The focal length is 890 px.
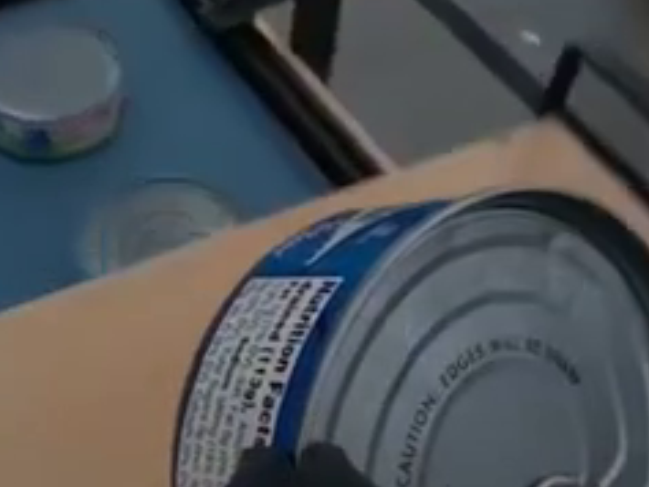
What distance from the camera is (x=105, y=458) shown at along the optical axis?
0.742ft

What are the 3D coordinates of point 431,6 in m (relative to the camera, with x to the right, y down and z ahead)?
(0.218, -0.505, 2.035)

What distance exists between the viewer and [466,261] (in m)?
0.131

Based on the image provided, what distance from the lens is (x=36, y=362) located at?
0.794 feet

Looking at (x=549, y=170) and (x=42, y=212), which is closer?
(x=549, y=170)

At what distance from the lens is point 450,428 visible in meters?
0.129

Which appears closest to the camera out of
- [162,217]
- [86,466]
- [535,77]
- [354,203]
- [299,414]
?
[299,414]

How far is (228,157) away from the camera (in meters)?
0.501

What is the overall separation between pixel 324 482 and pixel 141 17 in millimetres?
519

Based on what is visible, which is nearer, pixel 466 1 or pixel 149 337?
pixel 149 337

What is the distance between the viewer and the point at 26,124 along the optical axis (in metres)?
0.463

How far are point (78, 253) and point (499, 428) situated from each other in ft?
1.143

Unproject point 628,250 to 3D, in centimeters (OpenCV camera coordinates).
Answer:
(4.5, 0.1, 14.4)

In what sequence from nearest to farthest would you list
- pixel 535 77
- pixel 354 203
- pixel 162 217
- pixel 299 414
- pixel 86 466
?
pixel 299 414, pixel 86 466, pixel 354 203, pixel 162 217, pixel 535 77

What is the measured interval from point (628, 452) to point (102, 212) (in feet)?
1.077

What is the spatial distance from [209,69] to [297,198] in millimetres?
113

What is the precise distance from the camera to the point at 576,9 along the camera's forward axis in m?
2.079

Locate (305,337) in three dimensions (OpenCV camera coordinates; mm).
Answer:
(-3, 12, 117)

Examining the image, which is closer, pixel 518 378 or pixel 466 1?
pixel 518 378

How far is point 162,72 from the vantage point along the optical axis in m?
0.540

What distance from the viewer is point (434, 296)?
0.127 m

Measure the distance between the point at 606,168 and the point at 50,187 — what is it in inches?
11.22

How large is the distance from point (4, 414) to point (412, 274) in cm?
15.0
